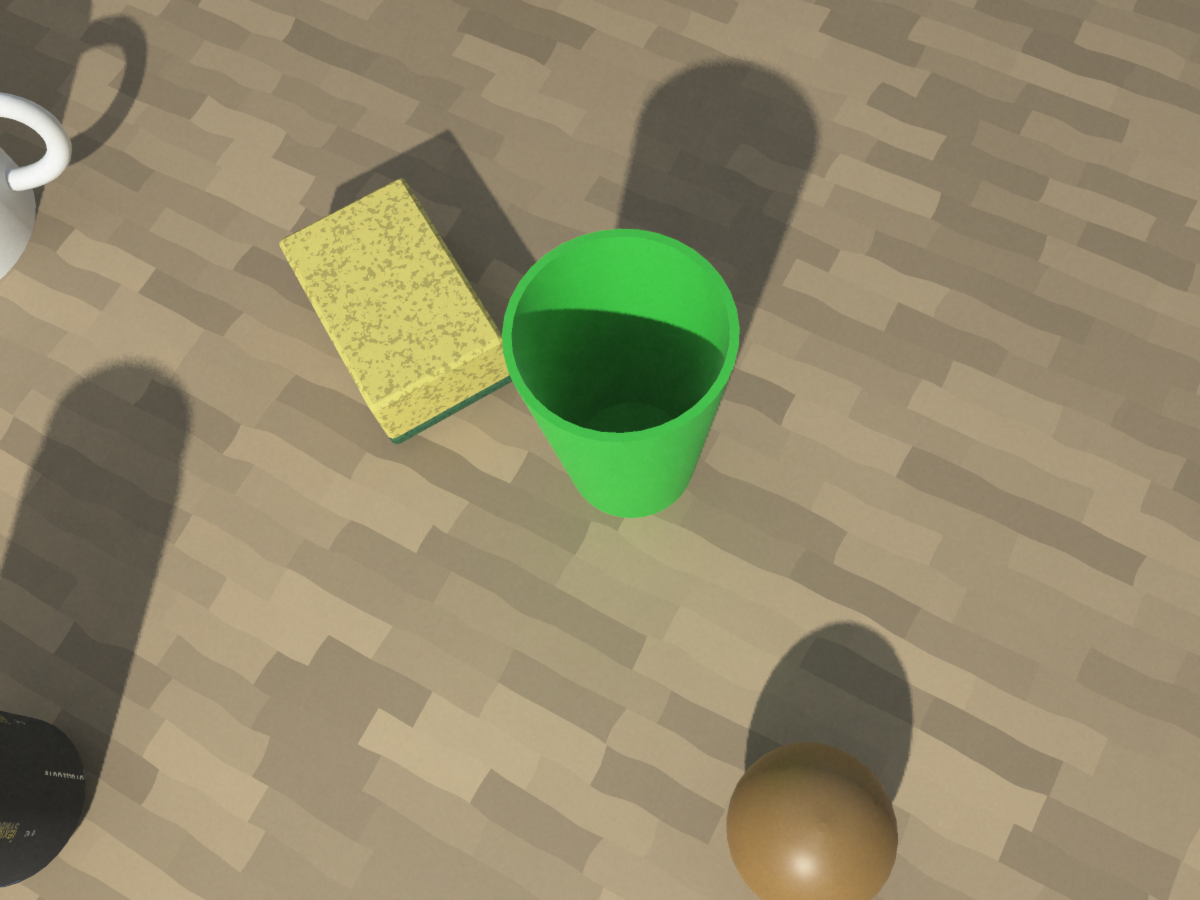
Measured from the camera, the farther of the ball located at x=811, y=826 and the sponge located at x=398, y=310 is the sponge.
The z-distance from the camera to the cup located at x=623, y=362 is 42.1 cm.
Measured from the camera, pixel x=326, y=305 is 43.4 cm away.
Measured from the camera, the closer of pixel x=737, y=378 and pixel x=797, y=757 is pixel x=797, y=757.
Looking at pixel x=457, y=289 and pixel x=556, y=286, what sits nearer the lens is pixel x=556, y=286.
distance from the ball located at x=811, y=826 to pixel x=326, y=305 is roughly 26.7 cm
The estimated depth of pixel x=598, y=481 from the camera is 38.2 cm.
In camera coordinates, pixel x=39, y=851 has a depth of 38.5 cm.
